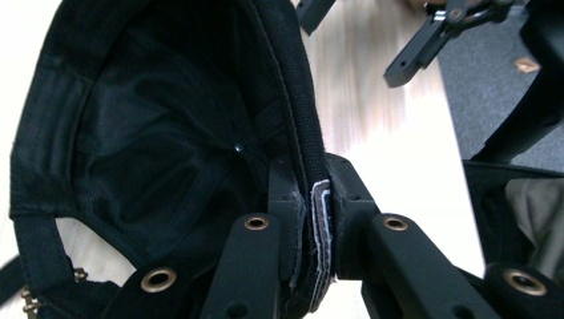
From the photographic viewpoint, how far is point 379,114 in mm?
226

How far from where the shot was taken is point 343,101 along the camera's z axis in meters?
0.230

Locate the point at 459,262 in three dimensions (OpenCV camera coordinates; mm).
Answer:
(115, 67, 186)

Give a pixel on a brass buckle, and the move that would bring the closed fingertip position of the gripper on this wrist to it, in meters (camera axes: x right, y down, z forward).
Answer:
(29,302), offset (-0.158, 0.077, 0.056)

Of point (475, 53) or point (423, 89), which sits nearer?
point (423, 89)

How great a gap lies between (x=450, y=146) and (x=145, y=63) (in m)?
0.231

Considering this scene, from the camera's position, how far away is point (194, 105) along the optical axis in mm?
206

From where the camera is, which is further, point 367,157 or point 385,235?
point 367,157

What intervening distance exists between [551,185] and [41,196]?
47.2cm

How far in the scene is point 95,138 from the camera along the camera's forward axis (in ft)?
0.660

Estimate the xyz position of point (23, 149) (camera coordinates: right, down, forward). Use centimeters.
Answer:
(-17.1, -0.7, 18.9)

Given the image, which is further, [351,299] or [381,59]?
[381,59]

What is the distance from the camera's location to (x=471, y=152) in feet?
3.125

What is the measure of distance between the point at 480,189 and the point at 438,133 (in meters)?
0.199

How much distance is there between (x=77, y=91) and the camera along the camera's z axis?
19.7 centimetres

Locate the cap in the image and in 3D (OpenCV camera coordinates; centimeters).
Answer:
(153, 133), at (-9.2, -1.9, 20.7)

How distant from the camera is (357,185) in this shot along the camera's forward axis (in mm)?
87

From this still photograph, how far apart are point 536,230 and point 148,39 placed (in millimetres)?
397

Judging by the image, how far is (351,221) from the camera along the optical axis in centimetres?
7.9
